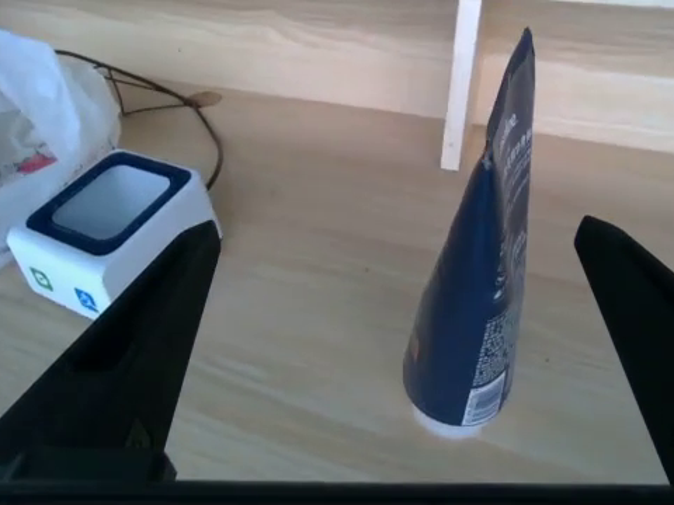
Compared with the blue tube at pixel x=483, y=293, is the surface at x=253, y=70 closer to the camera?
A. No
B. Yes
A
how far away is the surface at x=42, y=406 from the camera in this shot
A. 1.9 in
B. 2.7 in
B
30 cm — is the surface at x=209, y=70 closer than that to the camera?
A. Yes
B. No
B
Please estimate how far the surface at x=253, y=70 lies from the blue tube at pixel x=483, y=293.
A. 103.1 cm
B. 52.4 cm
B
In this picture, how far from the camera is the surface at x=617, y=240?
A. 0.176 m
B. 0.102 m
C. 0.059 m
B
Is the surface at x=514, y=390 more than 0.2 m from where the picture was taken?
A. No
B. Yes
B
